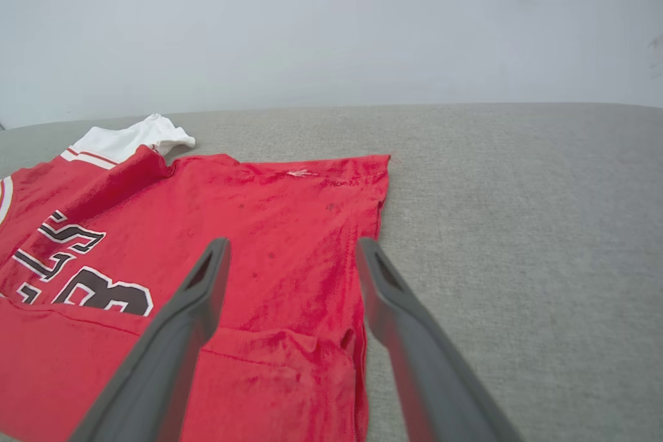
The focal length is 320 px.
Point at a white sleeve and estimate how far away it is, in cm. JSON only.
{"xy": [112, 144], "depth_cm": 36.8}
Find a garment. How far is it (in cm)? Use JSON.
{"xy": [100, 230], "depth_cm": 26.7}
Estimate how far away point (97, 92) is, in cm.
70.5
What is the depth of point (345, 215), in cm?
23.2
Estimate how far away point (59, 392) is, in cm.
17.6
